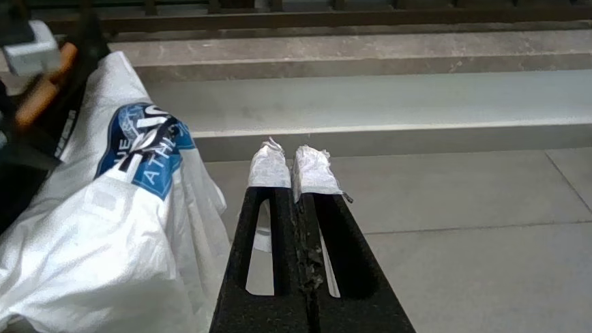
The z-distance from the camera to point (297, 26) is 0.894 m.
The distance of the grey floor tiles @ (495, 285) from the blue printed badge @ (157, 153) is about 0.662 m.
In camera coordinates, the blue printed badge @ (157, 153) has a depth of 0.465 m.
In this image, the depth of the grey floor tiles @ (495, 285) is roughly 0.827 m.
